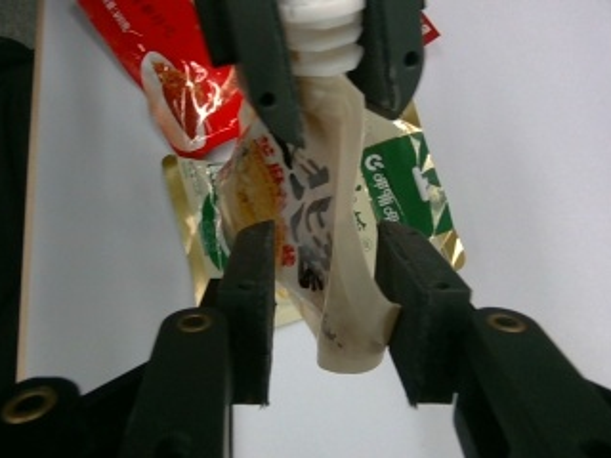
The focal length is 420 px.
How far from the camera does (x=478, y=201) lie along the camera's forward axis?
0.312 metres

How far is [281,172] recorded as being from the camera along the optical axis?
0.428ft

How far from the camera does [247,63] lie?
0.075 metres

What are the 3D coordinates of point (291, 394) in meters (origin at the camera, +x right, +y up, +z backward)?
(-0.009, -0.101, -0.253)

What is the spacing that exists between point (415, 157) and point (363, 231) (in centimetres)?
6.2

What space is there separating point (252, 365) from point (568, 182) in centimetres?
34.1

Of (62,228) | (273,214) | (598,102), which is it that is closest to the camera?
(273,214)

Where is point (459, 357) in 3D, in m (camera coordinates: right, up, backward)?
(0.028, -0.024, -0.077)

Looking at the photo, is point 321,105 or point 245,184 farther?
point 245,184

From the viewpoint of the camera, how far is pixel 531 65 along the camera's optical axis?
35.4cm

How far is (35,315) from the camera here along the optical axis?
235 millimetres

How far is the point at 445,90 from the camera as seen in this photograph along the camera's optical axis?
0.330 meters

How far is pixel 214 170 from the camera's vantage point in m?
0.261

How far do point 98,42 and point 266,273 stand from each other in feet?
0.908

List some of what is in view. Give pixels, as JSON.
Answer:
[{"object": "crumpled clear spout pouch", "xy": [337, 237]}]

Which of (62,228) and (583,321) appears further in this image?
(583,321)

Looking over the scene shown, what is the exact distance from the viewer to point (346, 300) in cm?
9.6

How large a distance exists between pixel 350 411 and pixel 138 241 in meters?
0.170
